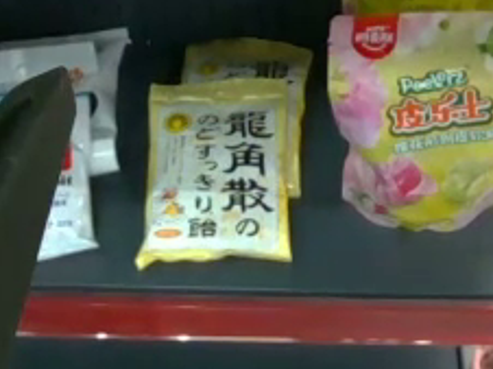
Prompt: 20 centimeters of clearance, enough for the yellow packet at pixel (217, 121)?
Response: yep

Prompt: At what distance from the camera does the yellow packet at pixel (217, 121) appear? Roughly is fine.
Response: 66 centimeters

